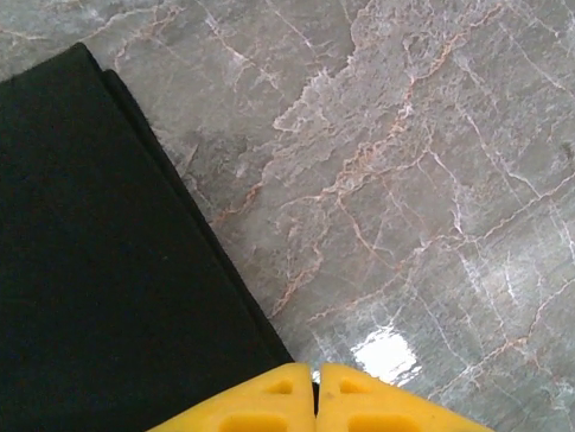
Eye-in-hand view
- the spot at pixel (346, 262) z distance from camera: 4.9 in
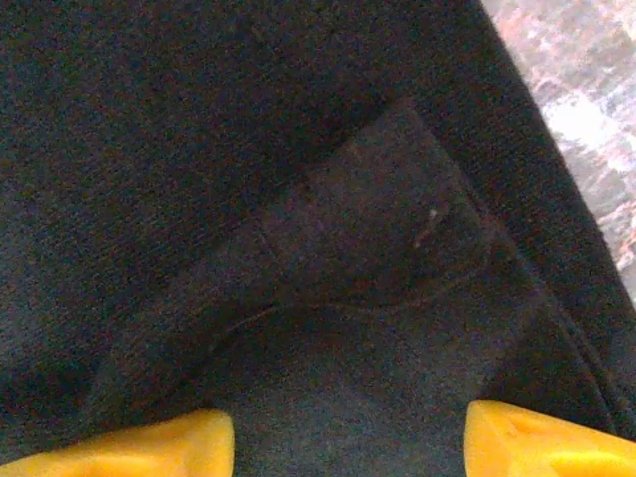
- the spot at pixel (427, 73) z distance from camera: 2.5 in
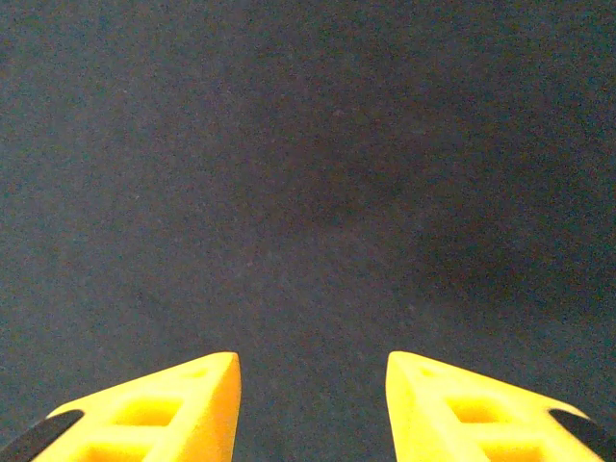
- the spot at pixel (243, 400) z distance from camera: 5.9 in
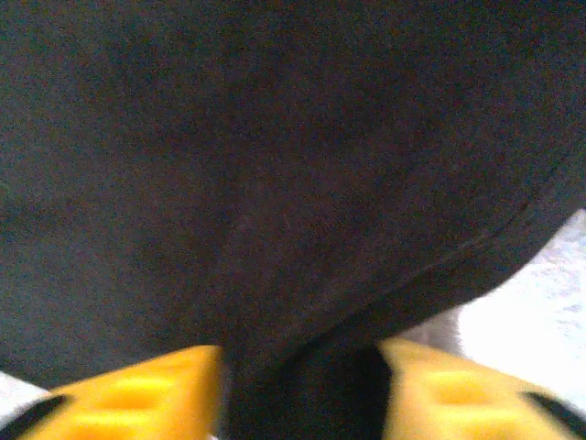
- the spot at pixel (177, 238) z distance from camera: 4.3 in
